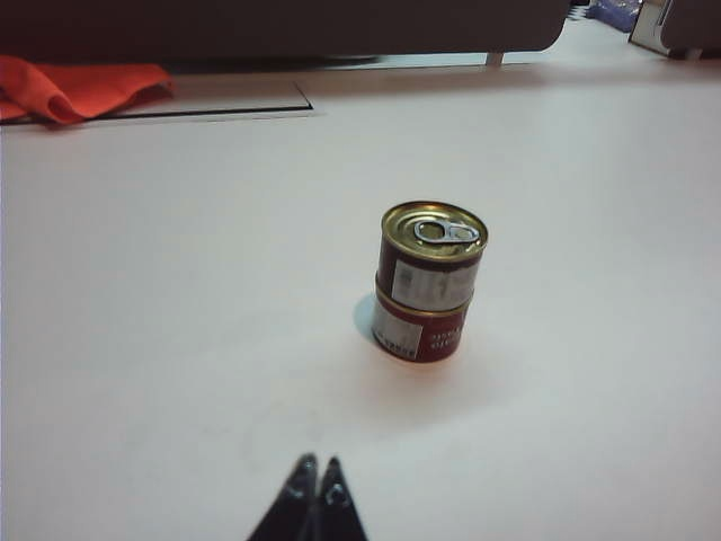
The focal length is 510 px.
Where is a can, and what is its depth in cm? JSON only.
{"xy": [434, 241], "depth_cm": 24.9}
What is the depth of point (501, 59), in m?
0.77
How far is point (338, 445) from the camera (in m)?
0.24
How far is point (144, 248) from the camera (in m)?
0.35
